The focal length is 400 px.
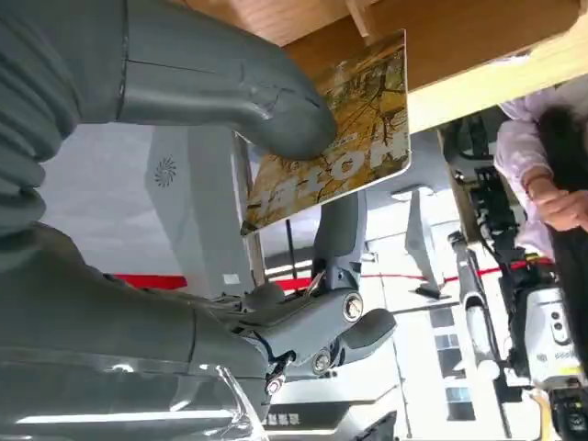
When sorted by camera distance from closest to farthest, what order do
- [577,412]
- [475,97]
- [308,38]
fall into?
[308,38], [475,97], [577,412]

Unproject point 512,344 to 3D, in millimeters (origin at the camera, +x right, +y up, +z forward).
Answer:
(920, -522, 1619)

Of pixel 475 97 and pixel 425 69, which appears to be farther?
pixel 475 97

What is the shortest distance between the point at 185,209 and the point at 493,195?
4.427 ft

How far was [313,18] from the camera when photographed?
0.791ft

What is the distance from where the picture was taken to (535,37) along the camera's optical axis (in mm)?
187

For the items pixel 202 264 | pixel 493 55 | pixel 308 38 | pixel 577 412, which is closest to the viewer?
pixel 493 55

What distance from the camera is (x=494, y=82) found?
19.22 inches

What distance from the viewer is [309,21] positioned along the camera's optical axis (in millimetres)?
243

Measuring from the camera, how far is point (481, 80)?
48.0cm

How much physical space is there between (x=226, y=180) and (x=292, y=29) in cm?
102.9

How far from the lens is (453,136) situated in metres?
0.97

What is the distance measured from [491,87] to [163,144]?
0.98m

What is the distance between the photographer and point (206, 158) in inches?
48.08

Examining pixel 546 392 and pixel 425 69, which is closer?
pixel 425 69

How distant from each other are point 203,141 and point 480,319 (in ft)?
4.38

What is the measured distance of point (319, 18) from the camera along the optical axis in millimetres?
241

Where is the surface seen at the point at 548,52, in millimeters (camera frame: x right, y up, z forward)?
(292, 193, 440)

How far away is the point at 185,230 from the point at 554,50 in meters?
0.95

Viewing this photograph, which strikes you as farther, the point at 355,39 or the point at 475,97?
the point at 475,97

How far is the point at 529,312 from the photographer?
1541 millimetres

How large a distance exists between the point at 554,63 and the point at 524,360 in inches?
57.39

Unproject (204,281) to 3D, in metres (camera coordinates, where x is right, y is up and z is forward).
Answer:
(-0.240, -0.165, 1.083)
